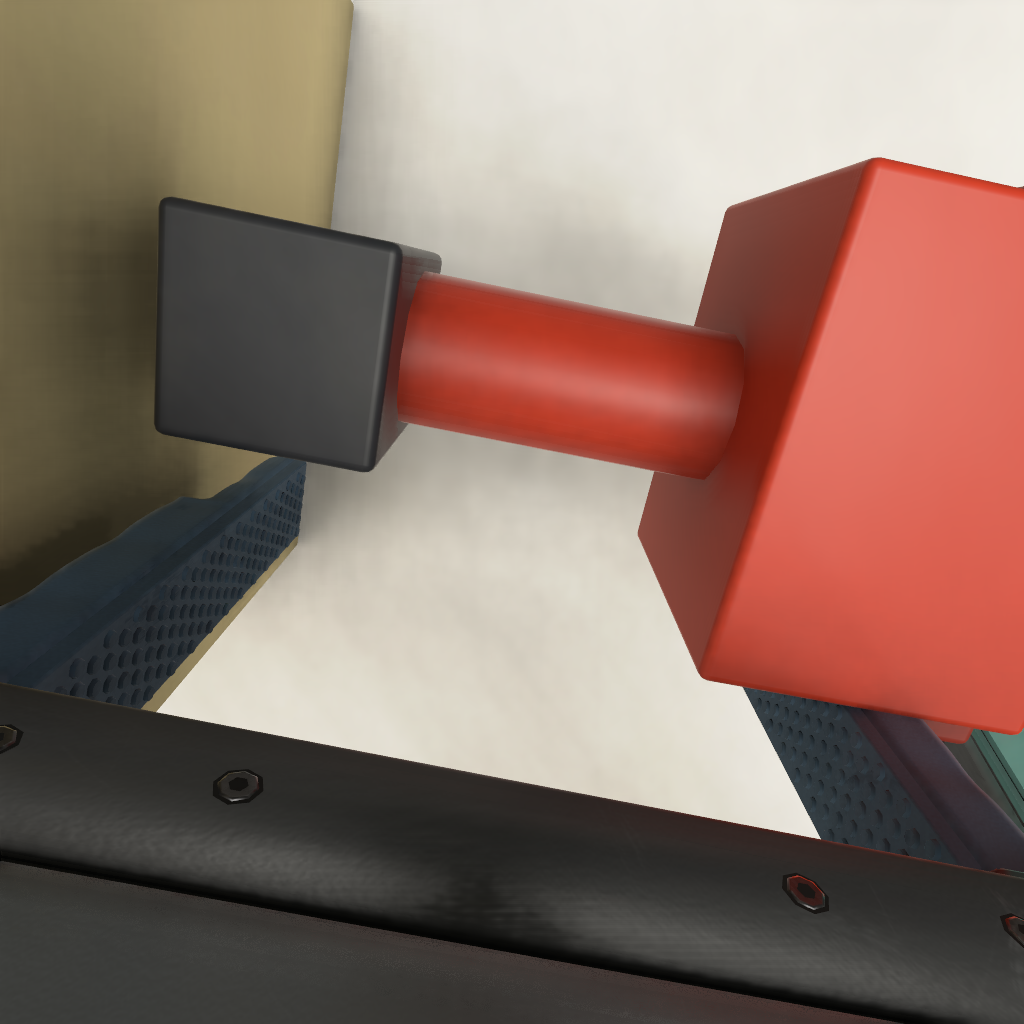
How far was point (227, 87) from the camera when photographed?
167 mm

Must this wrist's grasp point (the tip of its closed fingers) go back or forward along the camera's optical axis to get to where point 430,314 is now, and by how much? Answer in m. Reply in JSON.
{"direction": "back", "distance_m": 0.078}

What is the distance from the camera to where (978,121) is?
0.261m

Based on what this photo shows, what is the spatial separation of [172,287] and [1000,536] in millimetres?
146

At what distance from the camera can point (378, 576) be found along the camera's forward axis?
1.074 feet

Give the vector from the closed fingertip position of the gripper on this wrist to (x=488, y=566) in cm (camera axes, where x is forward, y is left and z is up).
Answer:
(11.7, 1.2, -1.7)

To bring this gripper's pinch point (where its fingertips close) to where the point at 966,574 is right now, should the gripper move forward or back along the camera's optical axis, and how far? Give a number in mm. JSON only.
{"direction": "back", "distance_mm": 89}

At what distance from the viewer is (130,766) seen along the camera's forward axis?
6.7cm

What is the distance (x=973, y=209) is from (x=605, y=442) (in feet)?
0.226

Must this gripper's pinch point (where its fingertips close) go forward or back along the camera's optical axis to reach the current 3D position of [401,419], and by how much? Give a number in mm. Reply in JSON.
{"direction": "back", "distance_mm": 67}

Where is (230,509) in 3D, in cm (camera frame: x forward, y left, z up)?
(15.7, 6.5, 0.1)

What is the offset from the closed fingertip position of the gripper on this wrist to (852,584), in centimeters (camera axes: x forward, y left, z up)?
(-8.8, -5.9, -0.4)

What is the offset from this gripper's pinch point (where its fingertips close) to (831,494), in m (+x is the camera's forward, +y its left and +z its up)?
(-0.094, -0.053, 0.012)

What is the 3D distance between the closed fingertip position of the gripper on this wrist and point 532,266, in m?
0.132

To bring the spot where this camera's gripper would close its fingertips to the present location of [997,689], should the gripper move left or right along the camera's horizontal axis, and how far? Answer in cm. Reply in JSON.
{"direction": "right", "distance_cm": 9.0}

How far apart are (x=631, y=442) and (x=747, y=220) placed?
58 millimetres

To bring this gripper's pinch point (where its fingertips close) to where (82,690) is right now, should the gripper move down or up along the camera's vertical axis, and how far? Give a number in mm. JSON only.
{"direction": "down", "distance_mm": 17}

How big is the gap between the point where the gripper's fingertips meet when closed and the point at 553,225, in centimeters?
14.3

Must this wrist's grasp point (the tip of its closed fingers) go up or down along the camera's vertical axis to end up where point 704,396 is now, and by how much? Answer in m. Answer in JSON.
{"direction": "up", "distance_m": 0.032}

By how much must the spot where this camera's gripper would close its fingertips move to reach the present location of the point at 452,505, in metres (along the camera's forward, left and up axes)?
(0.107, 0.028, 0.012)
